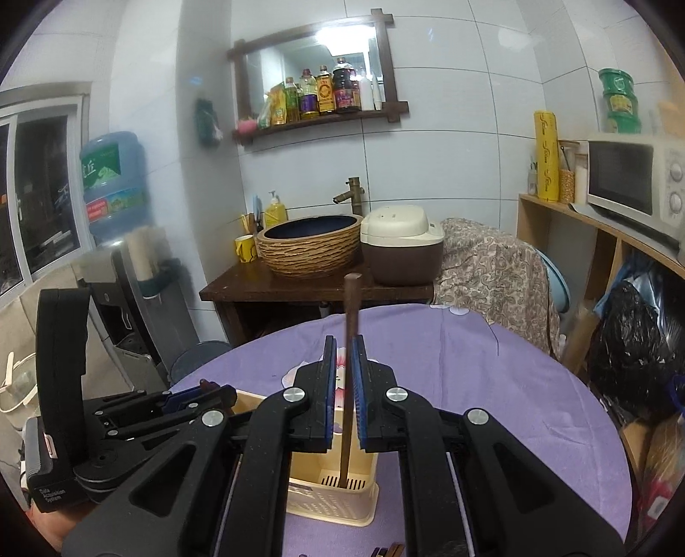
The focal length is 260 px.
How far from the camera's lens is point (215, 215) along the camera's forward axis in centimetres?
94.6

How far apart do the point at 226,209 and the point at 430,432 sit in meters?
1.143

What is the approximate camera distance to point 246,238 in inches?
41.61

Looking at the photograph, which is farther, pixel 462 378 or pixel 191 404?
pixel 462 378

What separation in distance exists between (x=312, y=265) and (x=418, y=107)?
0.778 metres

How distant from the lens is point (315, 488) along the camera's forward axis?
13.2cm

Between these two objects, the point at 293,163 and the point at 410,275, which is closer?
the point at 410,275

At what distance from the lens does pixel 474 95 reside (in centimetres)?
81.4

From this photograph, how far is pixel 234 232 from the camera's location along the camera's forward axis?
1.081 meters

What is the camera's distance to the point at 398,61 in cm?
81.2

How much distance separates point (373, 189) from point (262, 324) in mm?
735

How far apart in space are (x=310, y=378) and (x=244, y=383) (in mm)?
396

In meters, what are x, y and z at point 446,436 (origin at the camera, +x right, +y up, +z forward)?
(0.030, -0.046, 0.062)

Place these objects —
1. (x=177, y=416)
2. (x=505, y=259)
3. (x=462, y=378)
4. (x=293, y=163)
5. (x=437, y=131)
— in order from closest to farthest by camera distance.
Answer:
(x=177, y=416)
(x=462, y=378)
(x=505, y=259)
(x=437, y=131)
(x=293, y=163)

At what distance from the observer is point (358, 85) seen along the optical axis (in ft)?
2.681

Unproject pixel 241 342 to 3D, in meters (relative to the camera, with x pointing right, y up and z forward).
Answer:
(-0.388, -0.253, 0.932)

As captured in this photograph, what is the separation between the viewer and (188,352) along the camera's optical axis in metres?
0.916

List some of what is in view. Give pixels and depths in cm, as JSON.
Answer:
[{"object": "holder", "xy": [334, 501], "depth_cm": 14.5}]
